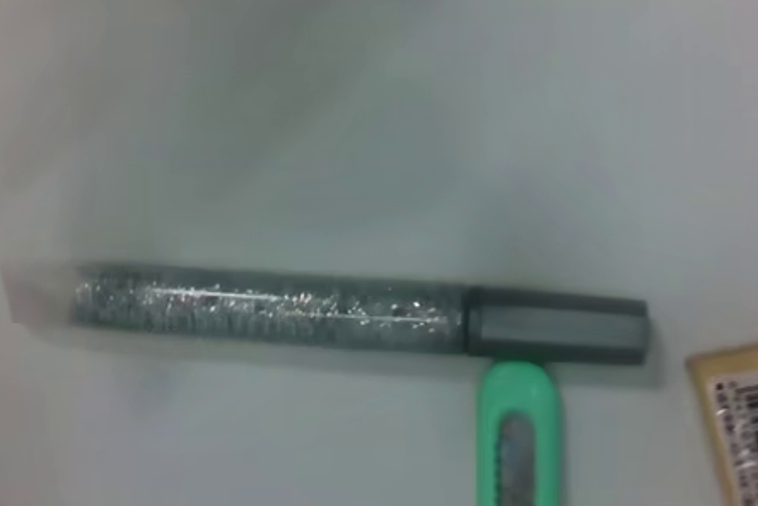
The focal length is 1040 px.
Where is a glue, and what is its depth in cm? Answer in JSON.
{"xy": [325, 311], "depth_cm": 20.4}
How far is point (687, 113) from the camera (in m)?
0.199
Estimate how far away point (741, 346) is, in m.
0.192
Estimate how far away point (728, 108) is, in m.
0.198
